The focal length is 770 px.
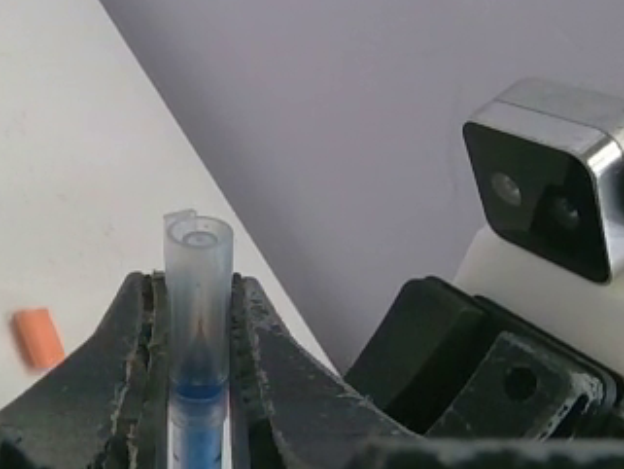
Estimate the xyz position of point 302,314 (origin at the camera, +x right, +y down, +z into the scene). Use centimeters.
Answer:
(-1.2, 8.4, 81.8)

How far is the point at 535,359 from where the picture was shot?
0.576ft

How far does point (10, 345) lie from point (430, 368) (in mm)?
376

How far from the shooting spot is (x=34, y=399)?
0.275 feet

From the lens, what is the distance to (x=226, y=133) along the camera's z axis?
794mm

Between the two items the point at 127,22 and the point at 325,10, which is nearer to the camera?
the point at 325,10

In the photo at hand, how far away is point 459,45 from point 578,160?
0.540 m

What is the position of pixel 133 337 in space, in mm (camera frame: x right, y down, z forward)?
(-26, 15, 107)

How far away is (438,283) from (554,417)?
0.048 meters

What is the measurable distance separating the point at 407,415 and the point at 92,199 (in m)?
0.476

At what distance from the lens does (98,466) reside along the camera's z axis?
0.064m

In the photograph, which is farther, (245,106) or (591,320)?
(245,106)

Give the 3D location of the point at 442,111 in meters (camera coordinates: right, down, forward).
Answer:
(0.116, -0.111, 0.709)

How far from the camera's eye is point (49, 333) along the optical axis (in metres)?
0.495

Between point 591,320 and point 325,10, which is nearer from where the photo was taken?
point 591,320

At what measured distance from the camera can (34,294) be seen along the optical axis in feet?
1.705

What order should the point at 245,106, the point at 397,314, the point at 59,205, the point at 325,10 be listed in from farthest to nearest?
the point at 245,106 → the point at 325,10 → the point at 59,205 → the point at 397,314

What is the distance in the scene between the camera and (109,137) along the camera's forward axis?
0.666 m

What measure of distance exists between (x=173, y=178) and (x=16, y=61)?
0.597 ft

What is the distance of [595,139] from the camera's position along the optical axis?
0.572ft

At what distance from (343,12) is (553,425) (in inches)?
23.67

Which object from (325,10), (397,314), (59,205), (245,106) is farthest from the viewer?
(245,106)

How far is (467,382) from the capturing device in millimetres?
180
